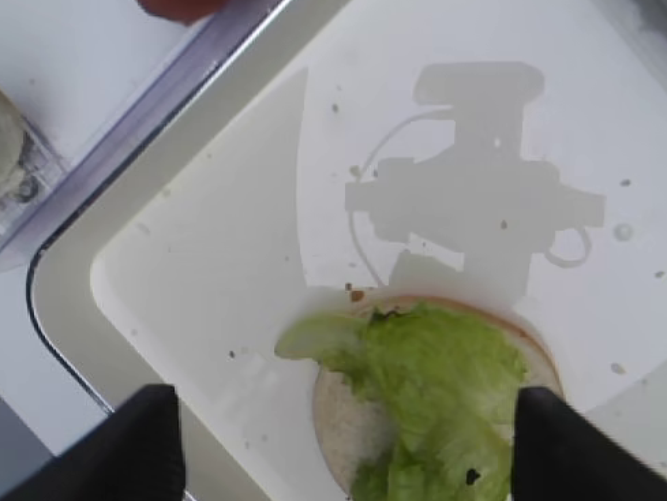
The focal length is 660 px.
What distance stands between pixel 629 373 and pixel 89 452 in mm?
195

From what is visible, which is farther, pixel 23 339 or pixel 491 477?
pixel 23 339

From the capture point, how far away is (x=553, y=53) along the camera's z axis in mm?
212

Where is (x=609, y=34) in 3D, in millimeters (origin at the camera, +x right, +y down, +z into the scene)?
(86, -67, 208)

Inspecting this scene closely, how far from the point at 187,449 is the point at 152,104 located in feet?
0.435

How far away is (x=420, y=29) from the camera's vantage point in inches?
8.63

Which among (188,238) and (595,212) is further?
(188,238)

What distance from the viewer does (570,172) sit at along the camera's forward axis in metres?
0.219

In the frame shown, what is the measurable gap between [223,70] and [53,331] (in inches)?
4.64

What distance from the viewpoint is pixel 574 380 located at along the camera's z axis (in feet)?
0.774

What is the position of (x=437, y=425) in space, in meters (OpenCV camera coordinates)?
(0.034, 0.057, 0.217)

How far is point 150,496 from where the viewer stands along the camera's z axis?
10.4 cm

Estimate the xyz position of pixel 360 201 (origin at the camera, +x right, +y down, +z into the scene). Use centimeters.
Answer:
(1.0, -1.8, 23.7)

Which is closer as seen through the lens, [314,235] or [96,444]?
[96,444]

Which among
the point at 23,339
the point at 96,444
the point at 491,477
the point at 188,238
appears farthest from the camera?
the point at 23,339

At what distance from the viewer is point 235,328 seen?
260mm

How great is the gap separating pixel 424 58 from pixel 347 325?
0.313 feet

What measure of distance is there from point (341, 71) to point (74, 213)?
10.6 centimetres

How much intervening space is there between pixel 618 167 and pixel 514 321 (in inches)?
2.46

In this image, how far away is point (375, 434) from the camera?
0.791 ft

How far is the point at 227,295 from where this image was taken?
257 millimetres

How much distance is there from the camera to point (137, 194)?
0.246m

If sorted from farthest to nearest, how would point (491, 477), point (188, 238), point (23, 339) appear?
1. point (23, 339)
2. point (188, 238)
3. point (491, 477)
